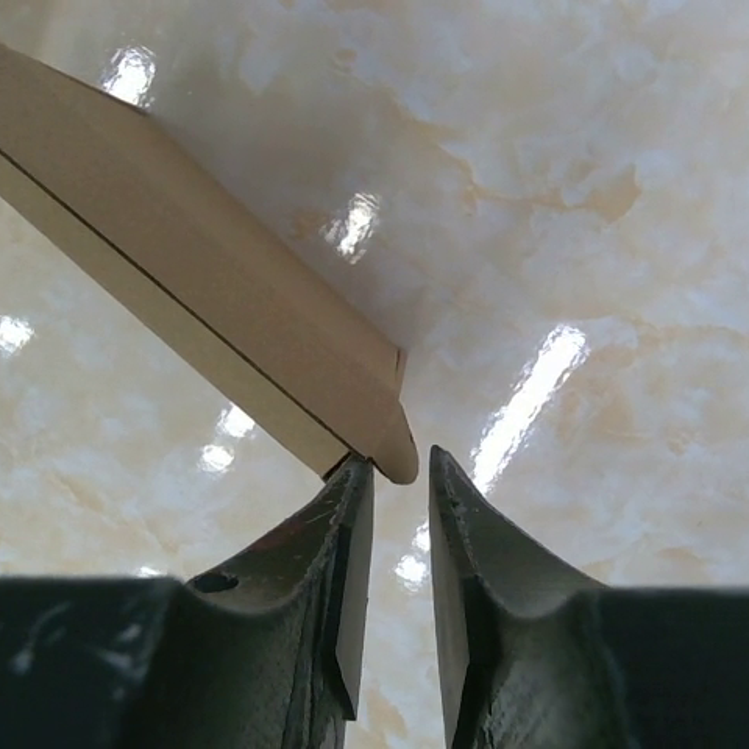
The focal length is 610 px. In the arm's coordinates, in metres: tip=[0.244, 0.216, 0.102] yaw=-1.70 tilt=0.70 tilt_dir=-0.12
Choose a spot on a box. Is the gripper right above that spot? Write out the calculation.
Box: pixel (89, 167)
Going straight down, the gripper lands at: (401, 462)
Offset right in the picture ~ -0.067 m
Offset up in the picture ~ 0.068 m
Picture right, in the arm's axes = (cos(yaw), sin(yaw)) = (cos(-1.70), sin(-1.70)) = (-0.129, -0.992)
Picture up, in the arm's axes = (-sin(yaw), cos(yaw)) = (0.992, -0.129)
Move = offset right * picture right + offset up * picture up = -0.067 * (-0.129, -0.992) + 0.068 * (0.992, -0.129) = (0.076, 0.058) m
Target = tip + move = (0.244, 0.216) + (0.076, 0.058) = (0.320, 0.274) m
Length of the move = sqrt(0.076**2 + 0.058**2) = 0.096 m
Lined up (within 0.02 m)? 0.096 >= 0.02, so no
